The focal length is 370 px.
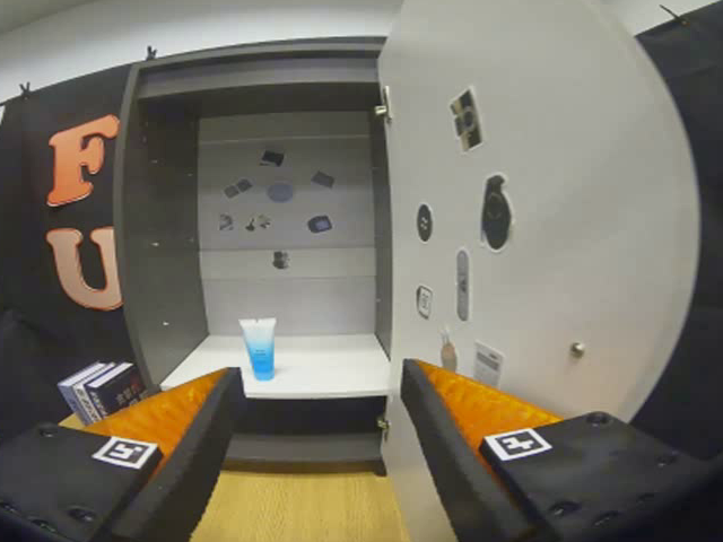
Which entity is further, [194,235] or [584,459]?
[194,235]

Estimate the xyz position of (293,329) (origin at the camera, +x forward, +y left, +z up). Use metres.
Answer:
(0.802, 0.149, -0.150)

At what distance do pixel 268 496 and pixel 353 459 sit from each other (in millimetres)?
188

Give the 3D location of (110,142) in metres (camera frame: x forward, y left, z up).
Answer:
(0.736, 0.639, 0.372)

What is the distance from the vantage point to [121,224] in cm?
45.7

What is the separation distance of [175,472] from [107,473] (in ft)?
0.060

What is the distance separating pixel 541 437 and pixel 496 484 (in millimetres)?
21

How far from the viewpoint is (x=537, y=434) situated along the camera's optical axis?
0.085 meters

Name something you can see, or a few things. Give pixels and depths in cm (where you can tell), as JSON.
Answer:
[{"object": "small round knob", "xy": [577, 350]}, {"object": "cabinet door", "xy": [549, 197]}, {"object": "white shelf", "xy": [322, 372]}, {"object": "open cabinet", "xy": [267, 197]}, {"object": "wooden table", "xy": [299, 524]}, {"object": "small blue-tinted tube", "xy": [259, 348], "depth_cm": 56.5}]

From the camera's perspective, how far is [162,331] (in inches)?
22.16

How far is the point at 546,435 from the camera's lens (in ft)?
0.273

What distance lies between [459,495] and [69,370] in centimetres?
118.8

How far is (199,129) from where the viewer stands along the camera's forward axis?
69.8 cm

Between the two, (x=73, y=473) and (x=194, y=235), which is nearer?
(x=73, y=473)

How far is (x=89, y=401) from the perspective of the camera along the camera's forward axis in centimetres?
52.8

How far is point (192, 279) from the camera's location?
702 millimetres

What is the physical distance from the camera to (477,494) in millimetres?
69
